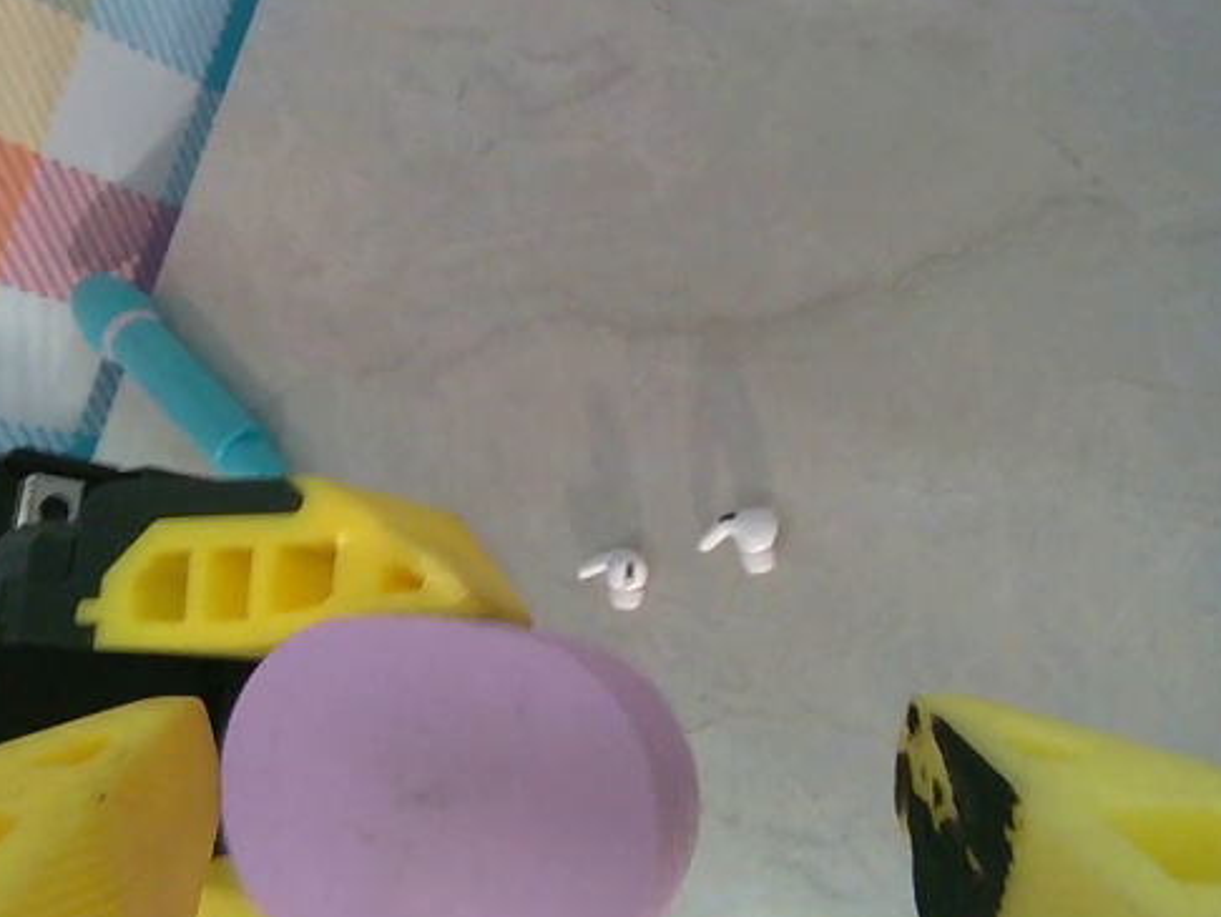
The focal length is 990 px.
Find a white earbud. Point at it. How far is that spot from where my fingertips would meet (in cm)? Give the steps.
Where the fingertips would meet: pixel (554, 747), depth ≈ 9.3 cm
White earbud: pixel (754, 528), depth ≈ 34.2 cm
Ahead = object depth - fingertip depth = 34.2 - 9.3 = 24.9 cm
Right of the fingertips ≈ 7.4 cm
Down from the fingertips ≈ 1.8 cm
Total distance = sqrt(ahead^2 + right^2 + down^2) = sqrt(24.9^2 + 7.4^2 + 1.8^2) = 26.0 cm
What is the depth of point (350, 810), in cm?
11.4
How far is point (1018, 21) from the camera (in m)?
0.34
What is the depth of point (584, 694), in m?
0.11
